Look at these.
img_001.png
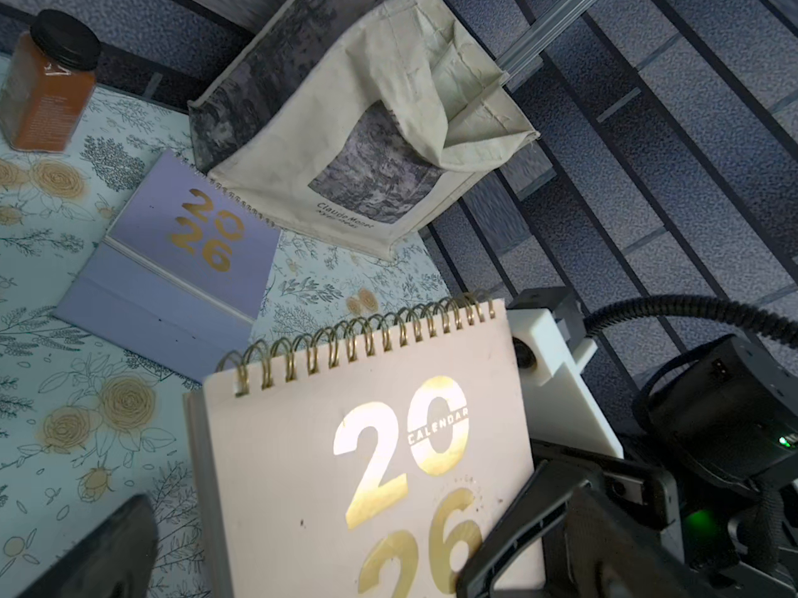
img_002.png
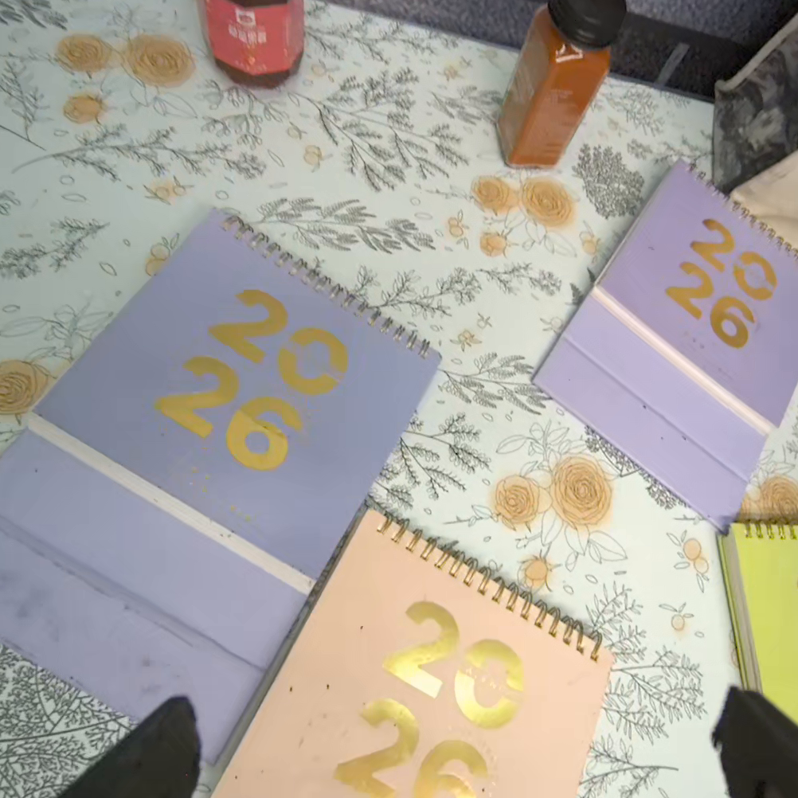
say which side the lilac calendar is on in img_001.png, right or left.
left
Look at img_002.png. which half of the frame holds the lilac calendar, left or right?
right
